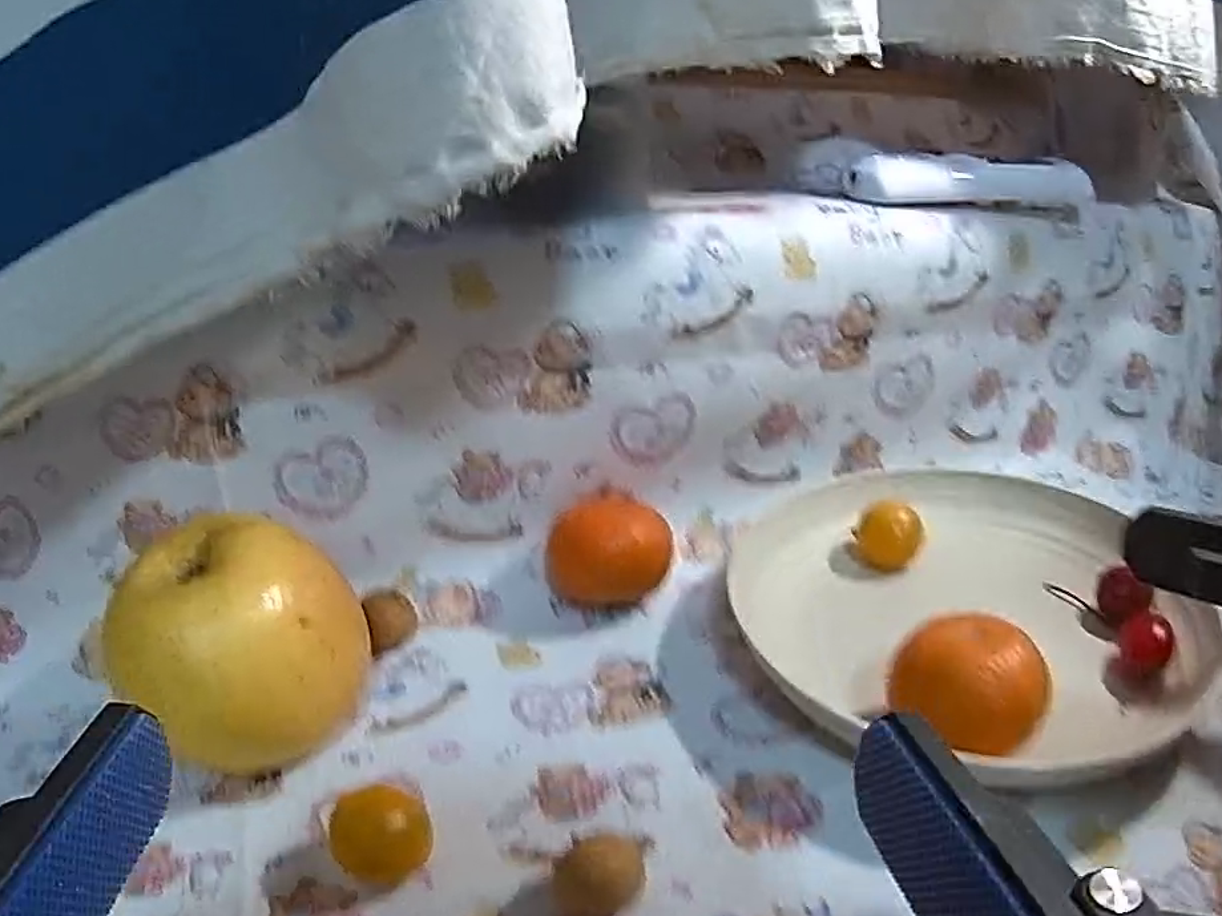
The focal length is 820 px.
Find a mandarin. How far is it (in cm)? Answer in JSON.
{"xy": [608, 547], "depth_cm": 30.0}
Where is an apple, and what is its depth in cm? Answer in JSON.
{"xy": [236, 640], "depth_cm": 21.8}
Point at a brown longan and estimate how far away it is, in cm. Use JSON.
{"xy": [599, 879], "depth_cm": 18.0}
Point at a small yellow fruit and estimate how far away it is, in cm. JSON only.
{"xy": [887, 533], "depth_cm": 30.2}
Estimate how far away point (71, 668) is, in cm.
29.7
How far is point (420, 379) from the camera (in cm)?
29.3
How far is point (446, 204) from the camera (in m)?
0.189
